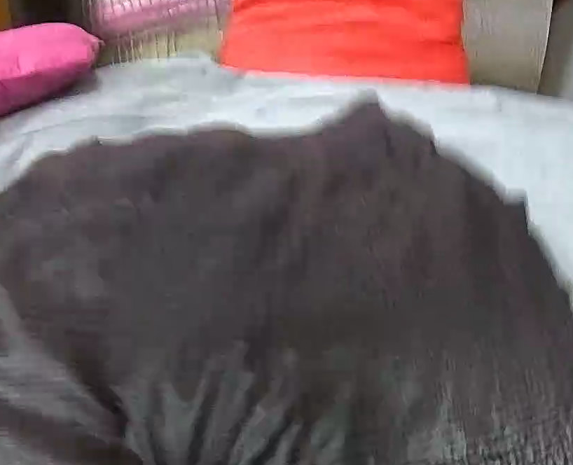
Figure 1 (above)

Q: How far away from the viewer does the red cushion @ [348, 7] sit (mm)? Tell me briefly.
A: 628 millimeters or so.
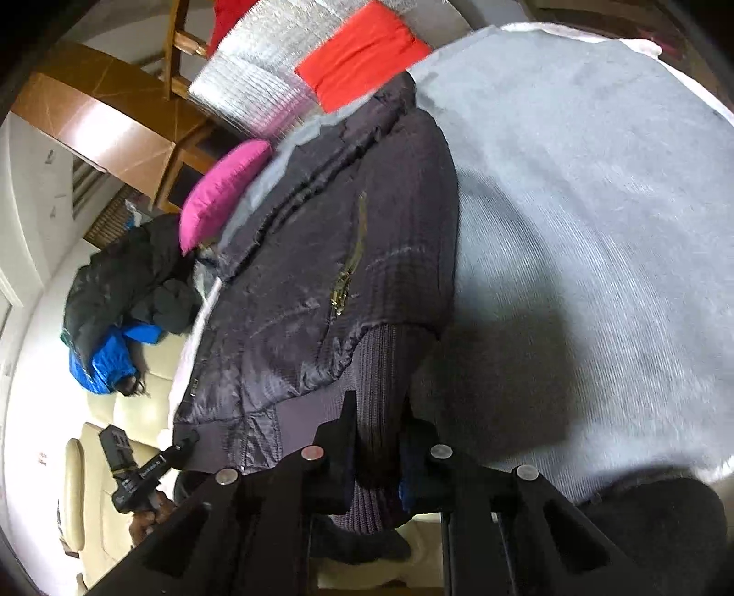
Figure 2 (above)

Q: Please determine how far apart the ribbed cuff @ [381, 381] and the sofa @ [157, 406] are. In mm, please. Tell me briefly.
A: About 905 millimeters.
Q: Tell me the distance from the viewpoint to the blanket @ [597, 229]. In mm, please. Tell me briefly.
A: Maybe 101 millimeters.
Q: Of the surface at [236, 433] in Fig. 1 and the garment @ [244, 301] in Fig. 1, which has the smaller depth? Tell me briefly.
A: The surface at [236, 433] in Fig. 1 is closer to the camera.
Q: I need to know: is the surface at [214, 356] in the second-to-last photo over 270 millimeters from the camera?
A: no
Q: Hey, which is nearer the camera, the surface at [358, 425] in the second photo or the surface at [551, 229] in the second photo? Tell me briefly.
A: Pretty sure it's the surface at [358, 425] in the second photo.
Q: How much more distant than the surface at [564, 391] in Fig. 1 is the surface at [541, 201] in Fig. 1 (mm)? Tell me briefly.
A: Roughly 158 millimeters farther from the camera.
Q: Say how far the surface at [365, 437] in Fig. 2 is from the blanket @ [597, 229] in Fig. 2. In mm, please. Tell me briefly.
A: 143 millimeters or so.
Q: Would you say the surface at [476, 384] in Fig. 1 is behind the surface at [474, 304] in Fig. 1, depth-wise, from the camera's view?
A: no
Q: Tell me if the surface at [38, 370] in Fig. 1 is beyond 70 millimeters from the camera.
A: yes
